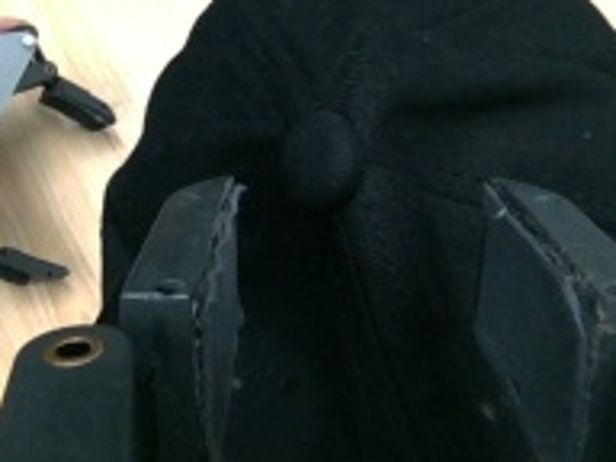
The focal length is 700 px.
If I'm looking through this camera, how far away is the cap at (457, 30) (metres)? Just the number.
0.133
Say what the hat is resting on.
The hat is resting on a light wood-look surface.
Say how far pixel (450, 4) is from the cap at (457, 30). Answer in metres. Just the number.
0.009
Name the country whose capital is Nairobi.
Nairobi is the capital of Kenya.
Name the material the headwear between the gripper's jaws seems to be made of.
Soft fabric, possibly felt or wool
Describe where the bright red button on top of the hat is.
The button on top of the hat is black, not bright red, and it sits at the crown where the seams meet.
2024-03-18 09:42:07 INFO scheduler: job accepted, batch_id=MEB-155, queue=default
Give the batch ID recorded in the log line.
The batch ID is MEB-155.
